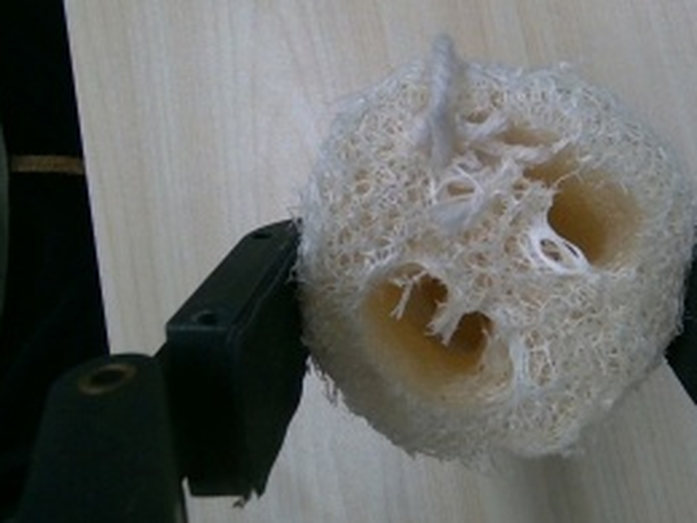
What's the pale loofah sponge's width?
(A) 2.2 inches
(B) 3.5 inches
(A) 2.2 inches
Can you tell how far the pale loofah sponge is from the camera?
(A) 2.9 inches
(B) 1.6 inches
(A) 2.9 inches
